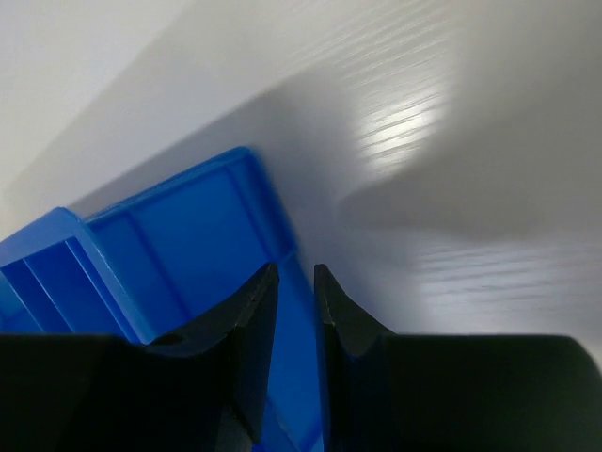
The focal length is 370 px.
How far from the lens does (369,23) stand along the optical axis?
0.383 ft

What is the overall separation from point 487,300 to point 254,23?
136 millimetres

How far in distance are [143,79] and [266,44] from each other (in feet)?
0.273

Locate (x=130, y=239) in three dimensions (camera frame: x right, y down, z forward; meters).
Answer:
(-0.058, 0.005, 0.119)

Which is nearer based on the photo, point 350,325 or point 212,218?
point 350,325

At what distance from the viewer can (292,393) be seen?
16.6 centimetres

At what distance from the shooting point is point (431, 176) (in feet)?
0.421

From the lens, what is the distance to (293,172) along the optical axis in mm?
160

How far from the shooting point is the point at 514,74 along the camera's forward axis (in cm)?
10.2

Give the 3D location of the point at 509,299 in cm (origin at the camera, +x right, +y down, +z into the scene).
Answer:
(7.2, 2.8, 13.3)

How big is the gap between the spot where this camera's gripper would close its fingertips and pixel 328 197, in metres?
0.034

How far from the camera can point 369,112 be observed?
13.0 centimetres

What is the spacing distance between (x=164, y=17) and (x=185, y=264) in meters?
0.111

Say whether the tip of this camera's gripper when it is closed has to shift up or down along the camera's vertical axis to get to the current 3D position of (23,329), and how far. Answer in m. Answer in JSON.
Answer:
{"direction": "down", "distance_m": 0.083}

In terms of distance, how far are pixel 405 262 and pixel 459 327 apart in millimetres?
34

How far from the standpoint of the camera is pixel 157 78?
0.180 meters

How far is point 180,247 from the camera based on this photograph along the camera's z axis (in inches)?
5.19

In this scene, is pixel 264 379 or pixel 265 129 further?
pixel 265 129

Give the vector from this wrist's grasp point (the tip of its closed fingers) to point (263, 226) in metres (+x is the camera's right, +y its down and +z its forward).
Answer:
(-0.014, -0.018, 0.015)

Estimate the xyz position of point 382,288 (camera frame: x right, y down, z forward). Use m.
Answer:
(0.032, 0.029, 0.163)

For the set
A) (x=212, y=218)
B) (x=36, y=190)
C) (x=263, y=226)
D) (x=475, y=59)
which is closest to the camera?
(x=475, y=59)

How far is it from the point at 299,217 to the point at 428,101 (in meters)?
0.077

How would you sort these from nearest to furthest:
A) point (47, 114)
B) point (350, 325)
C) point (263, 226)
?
point (350, 325) < point (263, 226) < point (47, 114)

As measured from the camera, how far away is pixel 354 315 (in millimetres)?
91

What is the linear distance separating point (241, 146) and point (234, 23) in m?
0.051

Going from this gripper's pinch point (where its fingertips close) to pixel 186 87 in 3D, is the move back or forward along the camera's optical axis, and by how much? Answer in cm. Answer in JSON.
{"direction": "forward", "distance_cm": 2.3}

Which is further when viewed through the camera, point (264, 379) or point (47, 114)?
point (47, 114)
